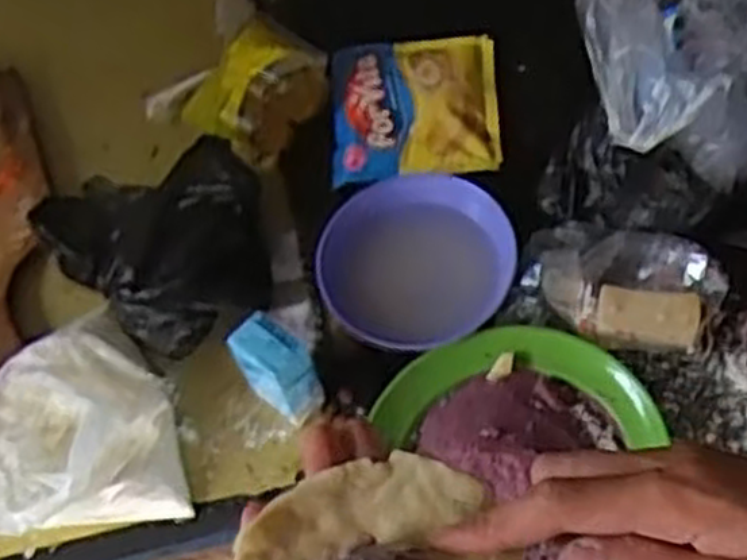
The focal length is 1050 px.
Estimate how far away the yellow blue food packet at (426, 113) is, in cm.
88.5
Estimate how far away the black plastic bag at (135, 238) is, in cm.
81.4
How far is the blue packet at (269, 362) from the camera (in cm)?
75.3
